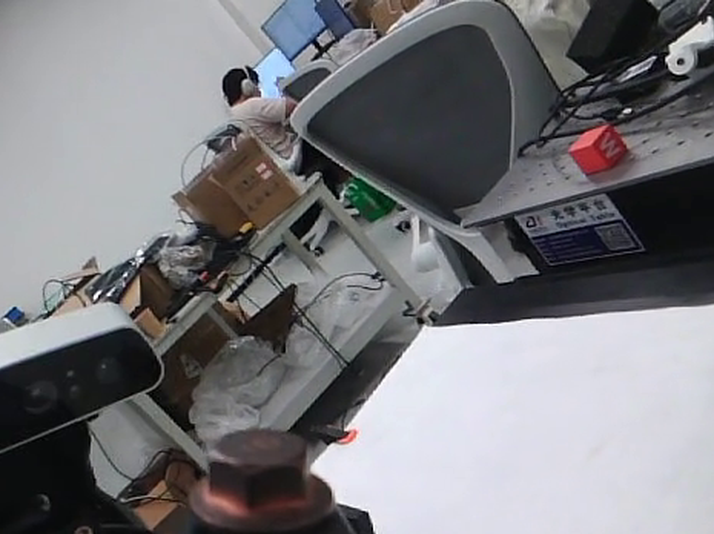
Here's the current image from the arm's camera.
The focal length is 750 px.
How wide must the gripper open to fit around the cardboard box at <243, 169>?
0.22 m

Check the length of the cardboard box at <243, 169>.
0.32 m

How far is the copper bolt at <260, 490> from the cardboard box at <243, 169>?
2.99 m

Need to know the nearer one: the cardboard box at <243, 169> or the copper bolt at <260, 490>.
the copper bolt

